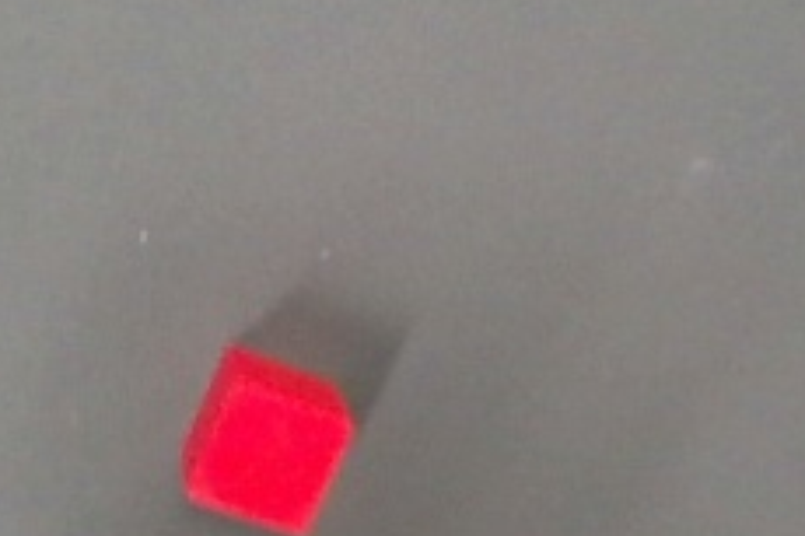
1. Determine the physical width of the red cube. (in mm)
41mm
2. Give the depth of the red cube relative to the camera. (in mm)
369mm
